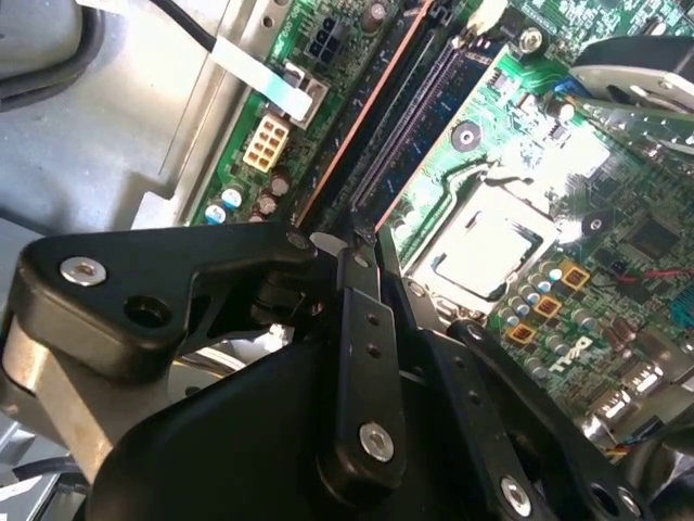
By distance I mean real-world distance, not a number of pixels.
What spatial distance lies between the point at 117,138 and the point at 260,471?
16.8 cm

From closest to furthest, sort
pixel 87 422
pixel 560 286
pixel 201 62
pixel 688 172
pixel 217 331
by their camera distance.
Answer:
1. pixel 87 422
2. pixel 217 331
3. pixel 688 172
4. pixel 201 62
5. pixel 560 286

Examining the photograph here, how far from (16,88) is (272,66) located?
9.5 centimetres

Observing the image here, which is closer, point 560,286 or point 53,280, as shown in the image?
point 53,280

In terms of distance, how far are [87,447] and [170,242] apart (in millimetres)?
40

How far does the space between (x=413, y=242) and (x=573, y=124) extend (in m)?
0.079

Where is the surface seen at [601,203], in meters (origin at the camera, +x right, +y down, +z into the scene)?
(0.112, -0.025, 0.187)

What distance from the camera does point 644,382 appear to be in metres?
0.231

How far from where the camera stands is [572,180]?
0.181m

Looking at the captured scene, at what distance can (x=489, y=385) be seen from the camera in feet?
0.343

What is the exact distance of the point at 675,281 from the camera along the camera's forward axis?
0.209m

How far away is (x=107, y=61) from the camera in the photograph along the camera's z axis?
166 millimetres

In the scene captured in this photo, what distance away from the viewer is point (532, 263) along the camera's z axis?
19.4 centimetres

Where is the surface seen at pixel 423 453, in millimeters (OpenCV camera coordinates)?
(13, 34, 74)

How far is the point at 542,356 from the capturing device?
227mm

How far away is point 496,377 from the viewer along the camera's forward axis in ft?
0.341

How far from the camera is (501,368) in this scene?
4.17 inches

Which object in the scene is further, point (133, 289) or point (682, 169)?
point (682, 169)

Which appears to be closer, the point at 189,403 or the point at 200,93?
the point at 189,403

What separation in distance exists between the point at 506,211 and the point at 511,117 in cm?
3.8

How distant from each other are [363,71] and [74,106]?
11.9 cm

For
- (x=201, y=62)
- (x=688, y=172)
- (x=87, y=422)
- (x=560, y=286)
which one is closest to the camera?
(x=87, y=422)

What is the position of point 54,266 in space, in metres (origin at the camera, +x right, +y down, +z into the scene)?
(-0.046, 0.001, 0.067)
